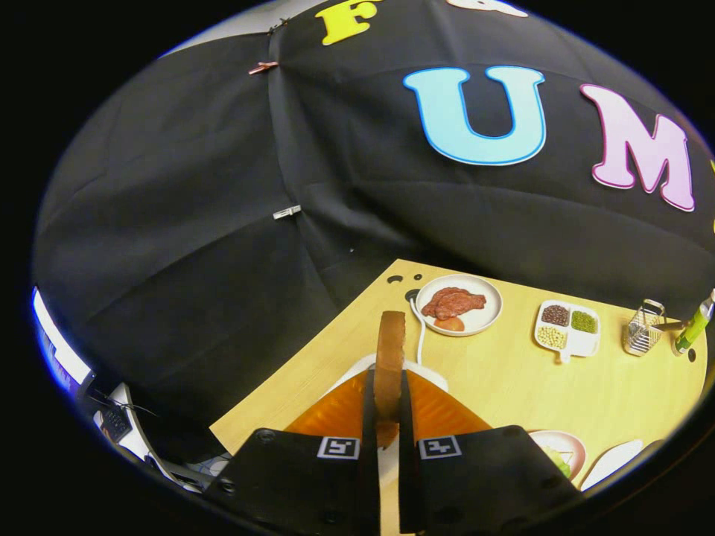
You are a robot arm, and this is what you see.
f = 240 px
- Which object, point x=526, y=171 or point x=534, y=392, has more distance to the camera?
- point x=526, y=171
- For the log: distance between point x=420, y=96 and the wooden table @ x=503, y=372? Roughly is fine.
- 72cm
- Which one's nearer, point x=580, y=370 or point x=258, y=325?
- point x=580, y=370
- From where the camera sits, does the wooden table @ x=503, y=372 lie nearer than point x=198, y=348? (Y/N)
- Y
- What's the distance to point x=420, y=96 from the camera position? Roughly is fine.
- 44cm
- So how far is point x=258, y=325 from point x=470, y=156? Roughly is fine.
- 85cm
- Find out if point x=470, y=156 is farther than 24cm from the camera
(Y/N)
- Y
